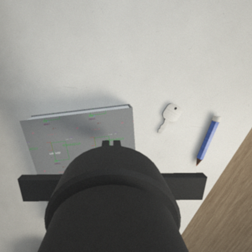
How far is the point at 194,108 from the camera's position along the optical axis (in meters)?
0.21

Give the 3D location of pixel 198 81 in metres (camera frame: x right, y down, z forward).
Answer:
(0.097, -0.061, 0.203)

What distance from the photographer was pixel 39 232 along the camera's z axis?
0.26 m

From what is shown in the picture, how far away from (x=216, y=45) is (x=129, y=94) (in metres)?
0.12

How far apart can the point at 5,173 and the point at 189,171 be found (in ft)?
1.02

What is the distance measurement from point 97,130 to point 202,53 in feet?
0.56

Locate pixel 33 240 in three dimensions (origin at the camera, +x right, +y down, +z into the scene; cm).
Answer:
(-19.0, 23.4, 26.0)

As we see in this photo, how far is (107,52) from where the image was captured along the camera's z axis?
0.576 feet

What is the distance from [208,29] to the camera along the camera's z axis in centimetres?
18.5

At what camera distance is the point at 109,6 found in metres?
0.16

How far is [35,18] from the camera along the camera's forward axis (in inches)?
6.01

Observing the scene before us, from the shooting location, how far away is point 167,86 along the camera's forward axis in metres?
0.20

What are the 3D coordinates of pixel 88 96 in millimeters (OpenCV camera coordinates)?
(-54, -42, 189)

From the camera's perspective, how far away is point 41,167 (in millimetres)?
182

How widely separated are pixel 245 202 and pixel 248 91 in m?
1.51

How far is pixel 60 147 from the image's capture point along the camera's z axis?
0.18 meters

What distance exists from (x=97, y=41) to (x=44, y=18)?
6.8 cm
